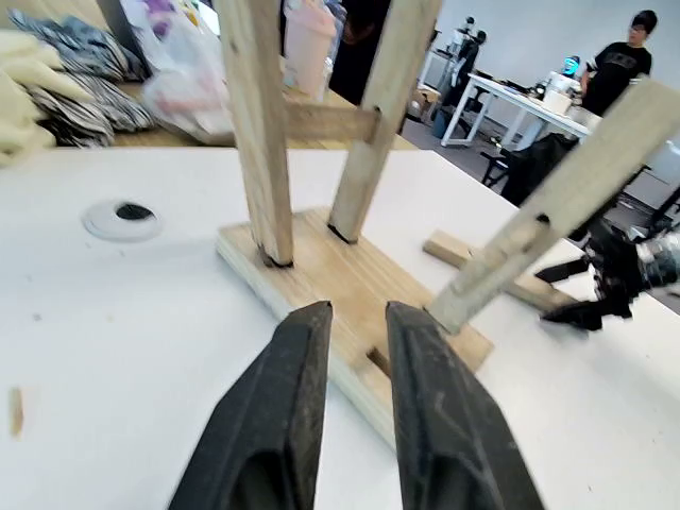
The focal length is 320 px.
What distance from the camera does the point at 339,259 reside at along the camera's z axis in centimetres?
31.4

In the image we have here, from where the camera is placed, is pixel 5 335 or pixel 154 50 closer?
pixel 5 335

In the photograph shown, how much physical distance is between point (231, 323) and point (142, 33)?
1.631ft

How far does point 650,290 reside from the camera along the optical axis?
13.76 inches

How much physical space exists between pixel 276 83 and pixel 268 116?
1.8 centimetres

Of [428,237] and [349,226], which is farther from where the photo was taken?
[428,237]

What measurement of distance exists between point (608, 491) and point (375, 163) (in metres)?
0.33

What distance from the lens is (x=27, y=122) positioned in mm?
301

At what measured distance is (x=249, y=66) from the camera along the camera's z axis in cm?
17.3

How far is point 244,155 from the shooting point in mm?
223

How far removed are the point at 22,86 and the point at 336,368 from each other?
0.41 metres

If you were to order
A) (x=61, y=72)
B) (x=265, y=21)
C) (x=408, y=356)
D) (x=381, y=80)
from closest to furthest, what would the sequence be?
1. (x=408, y=356)
2. (x=265, y=21)
3. (x=381, y=80)
4. (x=61, y=72)

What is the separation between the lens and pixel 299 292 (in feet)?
0.87

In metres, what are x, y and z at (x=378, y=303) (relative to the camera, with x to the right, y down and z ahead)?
(0.026, 0.022, 0.287)

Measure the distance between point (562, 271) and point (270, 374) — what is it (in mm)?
482

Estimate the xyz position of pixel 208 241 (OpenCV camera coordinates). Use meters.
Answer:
(-0.137, -0.036, 0.312)

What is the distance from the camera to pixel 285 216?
0.808 ft

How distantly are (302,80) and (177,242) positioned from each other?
47.6cm

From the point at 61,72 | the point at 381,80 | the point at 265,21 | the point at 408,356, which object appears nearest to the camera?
the point at 408,356

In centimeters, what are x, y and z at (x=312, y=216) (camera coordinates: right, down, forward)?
(-4.1, -6.9, 35.5)

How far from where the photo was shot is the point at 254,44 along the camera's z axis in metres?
0.16

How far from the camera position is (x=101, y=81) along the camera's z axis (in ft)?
1.42

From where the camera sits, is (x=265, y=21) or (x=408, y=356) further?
(x=265, y=21)
